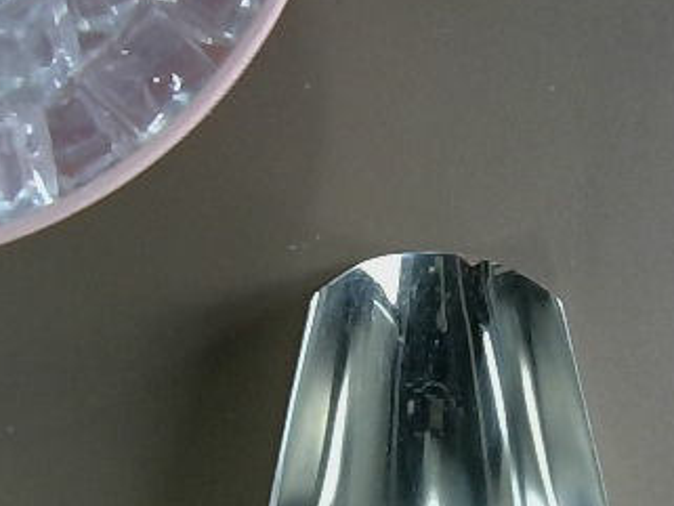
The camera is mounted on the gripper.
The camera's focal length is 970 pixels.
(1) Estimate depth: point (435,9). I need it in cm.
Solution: 28.8
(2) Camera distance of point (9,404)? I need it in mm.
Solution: 293
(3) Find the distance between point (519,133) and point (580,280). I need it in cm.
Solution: 4.7
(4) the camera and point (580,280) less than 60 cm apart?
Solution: Yes.
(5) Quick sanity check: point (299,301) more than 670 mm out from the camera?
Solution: No.
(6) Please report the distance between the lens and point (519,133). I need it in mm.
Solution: 287
